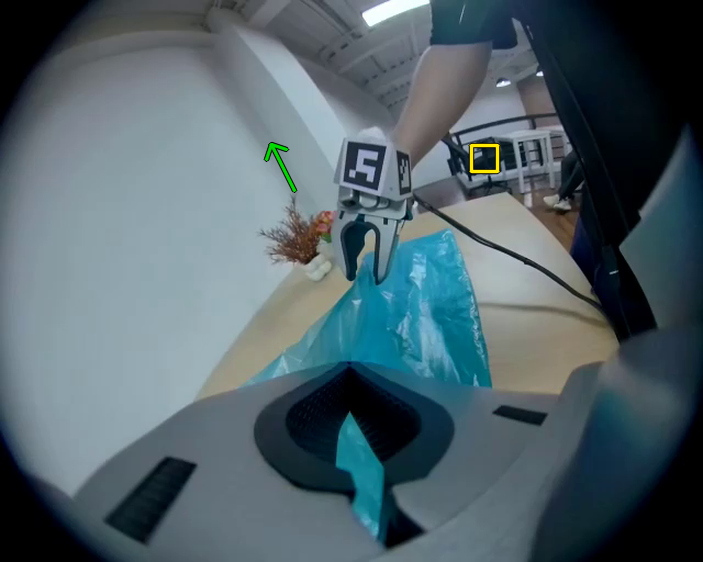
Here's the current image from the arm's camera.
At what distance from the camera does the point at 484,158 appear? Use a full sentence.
Measured from the camera, the point at 484,158 is 1659 mm away.
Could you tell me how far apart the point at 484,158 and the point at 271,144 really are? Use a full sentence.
Going straight from the point at 484,158 to the point at 271,144 covers 2653 mm.
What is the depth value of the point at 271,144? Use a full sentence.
Along the camera's viewing axis, the point at 271,144 is 847 mm out.
